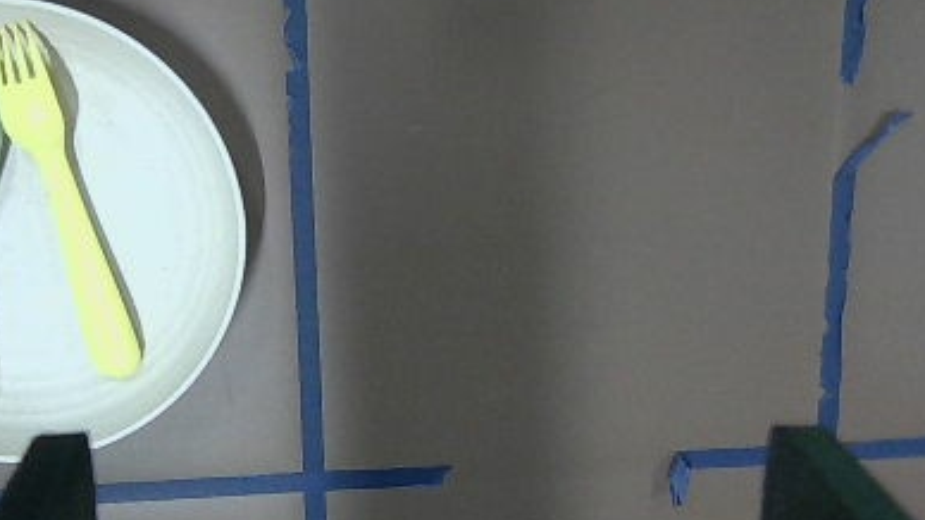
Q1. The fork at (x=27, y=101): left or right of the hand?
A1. Left, that's it.

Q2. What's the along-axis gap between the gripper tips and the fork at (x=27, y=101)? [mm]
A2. 305 mm in the pointing direction.

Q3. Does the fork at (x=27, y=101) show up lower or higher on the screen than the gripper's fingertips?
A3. The fork at (x=27, y=101) is higher in the picture.

